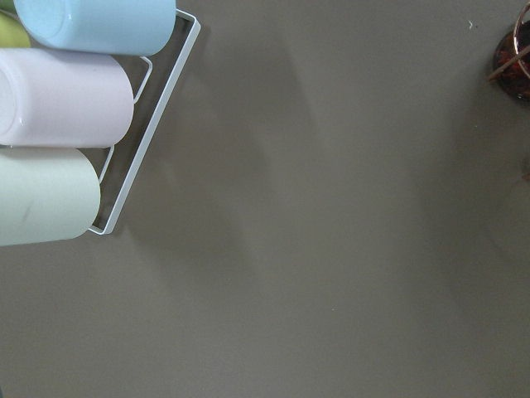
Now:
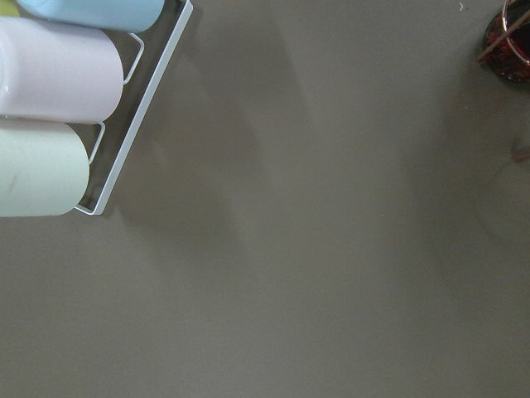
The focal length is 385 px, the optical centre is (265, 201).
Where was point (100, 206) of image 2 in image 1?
[110, 226]
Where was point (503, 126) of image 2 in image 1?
[513, 145]
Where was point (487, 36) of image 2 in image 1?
[497, 56]
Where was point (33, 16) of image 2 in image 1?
[45, 47]
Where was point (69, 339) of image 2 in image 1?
[79, 358]
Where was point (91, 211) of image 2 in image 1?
[101, 231]
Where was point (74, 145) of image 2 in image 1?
[85, 170]
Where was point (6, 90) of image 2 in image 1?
[19, 122]
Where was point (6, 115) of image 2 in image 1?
[18, 146]
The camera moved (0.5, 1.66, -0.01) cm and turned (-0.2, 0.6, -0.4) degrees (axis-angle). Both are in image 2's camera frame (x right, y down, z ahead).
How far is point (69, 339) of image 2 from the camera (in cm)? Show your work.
Same point in image 1: (79, 358)
Lens distortion: small
Corrected for the turn = (79, 358) rotated by (0.2, -0.6, 0.4) degrees = (73, 356)
Shift in y = 356 - 339 = 17 px
Pixels from centre = 356 - 201 = 155 px
Depth = (focal length · move down - pixels from centre · move ahead) / shift = (385 · 1.66 - 155 · (-0.01)) / 17 = (639.1 - (-1.55)) / 17 = 640.65 / 17 = 37.7 cm
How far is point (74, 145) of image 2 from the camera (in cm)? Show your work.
Same point in image 1: (85, 170)
Lens distortion: small
Corrected for the turn = (85, 170) rotated by (0.2, -0.6, 0.4) degrees = (80, 167)
Shift in y = 167 - 145 = 22 px
Pixels from centre = 167 - 201 = -34 px
Depth = (focal length · move down - pixels from centre · move ahead) / shift = (385 · 1.66 - (-34) · (-0.01)) / 22 = (639.1 - 0.34) / 22 = 638.76 / 22 = 29.0 cm
